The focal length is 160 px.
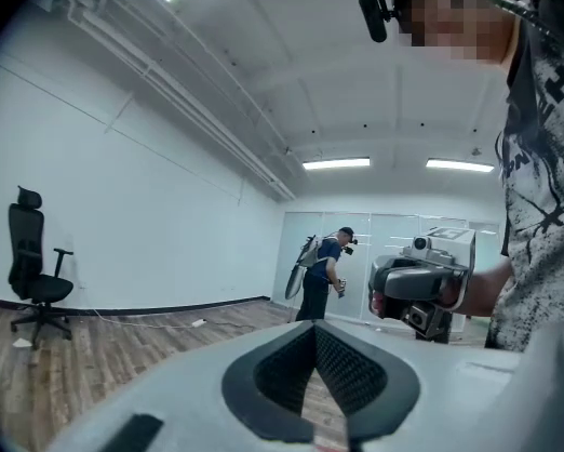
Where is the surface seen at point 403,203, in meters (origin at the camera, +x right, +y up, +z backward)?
(2.751, 0.572, -3.112)

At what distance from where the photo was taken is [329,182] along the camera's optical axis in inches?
167.44

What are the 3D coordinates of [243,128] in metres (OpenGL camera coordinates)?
(-0.838, 2.040, -3.200)

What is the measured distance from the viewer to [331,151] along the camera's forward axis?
3622 millimetres

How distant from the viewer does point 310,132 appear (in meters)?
3.372

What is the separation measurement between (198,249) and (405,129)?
176.21 inches

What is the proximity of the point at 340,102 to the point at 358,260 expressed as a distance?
3.231 meters

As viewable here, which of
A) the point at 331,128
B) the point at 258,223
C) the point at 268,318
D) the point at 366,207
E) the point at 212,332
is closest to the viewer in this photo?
the point at 212,332

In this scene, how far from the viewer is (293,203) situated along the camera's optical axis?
4.644 m

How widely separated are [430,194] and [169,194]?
511.3 cm

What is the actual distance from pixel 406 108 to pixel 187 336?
4776mm

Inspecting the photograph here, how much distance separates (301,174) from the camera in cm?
451.3

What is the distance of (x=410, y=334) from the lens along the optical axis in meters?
2.087

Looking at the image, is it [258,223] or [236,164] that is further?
[258,223]

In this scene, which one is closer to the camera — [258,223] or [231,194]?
[231,194]

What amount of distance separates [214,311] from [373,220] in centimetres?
380.4

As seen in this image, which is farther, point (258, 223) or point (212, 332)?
point (258, 223)

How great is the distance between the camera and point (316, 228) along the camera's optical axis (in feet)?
13.383

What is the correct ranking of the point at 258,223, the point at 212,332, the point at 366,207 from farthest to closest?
1. the point at 258,223
2. the point at 366,207
3. the point at 212,332

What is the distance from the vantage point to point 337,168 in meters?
4.218

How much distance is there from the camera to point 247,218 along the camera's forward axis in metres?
3.766

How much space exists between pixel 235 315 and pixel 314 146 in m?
3.828

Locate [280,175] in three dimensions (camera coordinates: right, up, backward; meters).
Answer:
(-0.060, 1.362, -4.375)
